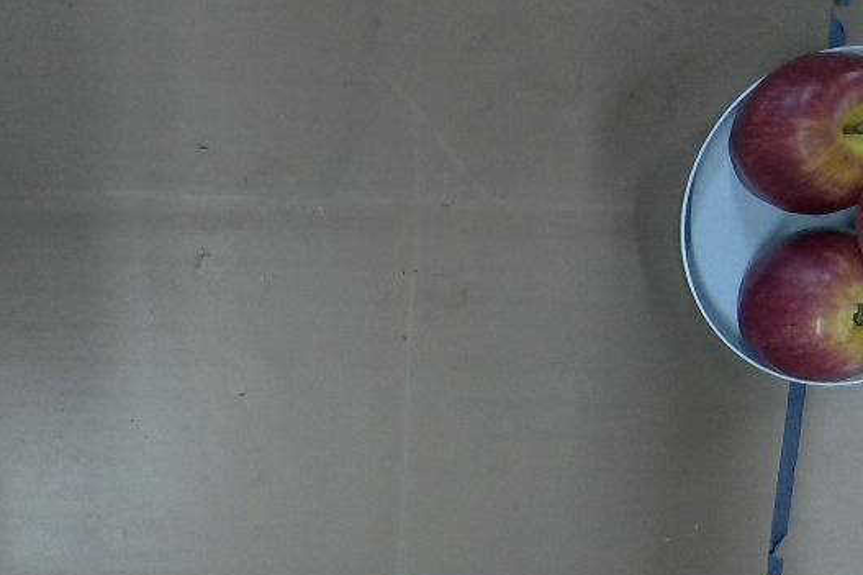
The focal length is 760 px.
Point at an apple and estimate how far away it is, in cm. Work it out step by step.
Position in the image: (795, 141)
Opposite edges: (795, 59), (795, 212)
Apparent size = 212 - 59 = 153 px
Physical size ≈ 7.4 cm
Depth = focal length × physical size / apparent size = 760 × 7.4 / 153 = 36.8 cm
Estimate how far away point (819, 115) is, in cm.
35.7
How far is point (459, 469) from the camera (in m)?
0.45
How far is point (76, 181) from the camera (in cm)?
42.3
